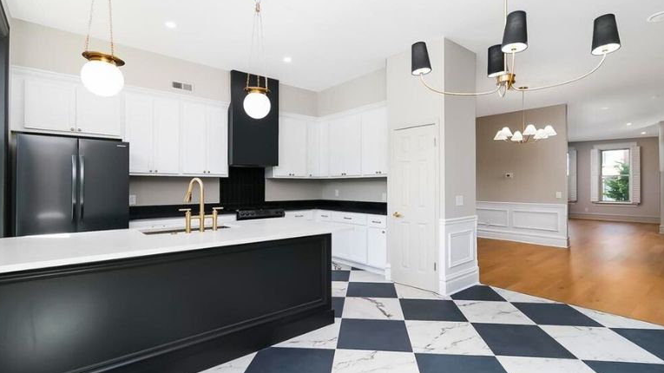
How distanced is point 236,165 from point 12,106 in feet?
7.75

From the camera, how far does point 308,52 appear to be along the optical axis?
162 inches

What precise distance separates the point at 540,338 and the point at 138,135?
15.2ft

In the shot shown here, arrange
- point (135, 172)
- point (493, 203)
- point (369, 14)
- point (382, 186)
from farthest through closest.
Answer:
point (493, 203), point (382, 186), point (135, 172), point (369, 14)

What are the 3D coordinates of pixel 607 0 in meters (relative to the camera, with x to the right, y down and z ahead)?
(2.46, -1.66, 2.88)

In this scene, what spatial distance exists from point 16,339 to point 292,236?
1570mm

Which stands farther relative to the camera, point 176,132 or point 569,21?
point 176,132

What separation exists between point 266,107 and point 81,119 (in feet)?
7.75

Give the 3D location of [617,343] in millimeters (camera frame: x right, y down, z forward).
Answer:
(2220, 1224, 2521)

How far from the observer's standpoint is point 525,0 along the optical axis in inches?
114

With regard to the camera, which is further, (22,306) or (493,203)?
(493,203)

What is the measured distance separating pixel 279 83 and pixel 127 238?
12.3ft

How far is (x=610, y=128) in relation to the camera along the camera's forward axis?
885cm

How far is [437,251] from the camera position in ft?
12.0

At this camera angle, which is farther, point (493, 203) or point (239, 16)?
point (493, 203)

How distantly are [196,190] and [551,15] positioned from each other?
184 inches

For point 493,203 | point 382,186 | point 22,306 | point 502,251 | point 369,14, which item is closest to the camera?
point 22,306

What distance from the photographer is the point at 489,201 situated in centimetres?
734

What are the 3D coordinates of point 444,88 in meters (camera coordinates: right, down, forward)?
(1.25, -1.09, 3.61)

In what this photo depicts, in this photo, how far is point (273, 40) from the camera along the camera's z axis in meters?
3.79

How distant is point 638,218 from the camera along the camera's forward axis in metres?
10.2

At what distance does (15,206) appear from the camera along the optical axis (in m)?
2.97

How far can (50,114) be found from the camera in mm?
3416
